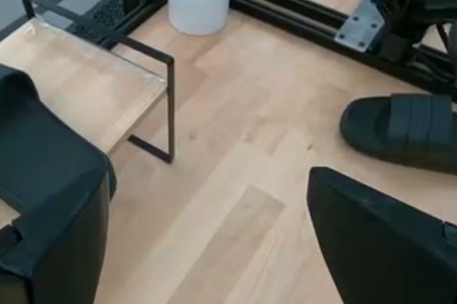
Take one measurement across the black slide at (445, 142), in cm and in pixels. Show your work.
Physical span ≈ 7.9 cm
Opposite edges: (440, 171), (452, 109)
Span in the image = √((452 − 440)² + (171 − 109)²) = 63 px
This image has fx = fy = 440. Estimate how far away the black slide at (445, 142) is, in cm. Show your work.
Distance from the camera = focal length × physical span ÷ span in the image = 440 × 7.9 ÷ 63 = 55.2 cm
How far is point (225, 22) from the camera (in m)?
0.740
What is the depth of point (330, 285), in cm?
46.1
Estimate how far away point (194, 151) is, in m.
0.574
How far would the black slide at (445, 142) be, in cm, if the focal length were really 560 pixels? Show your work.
Distance from the camera = focal length × physical span ÷ span in the image = 560 × 7.9 ÷ 63 = 70.2 cm
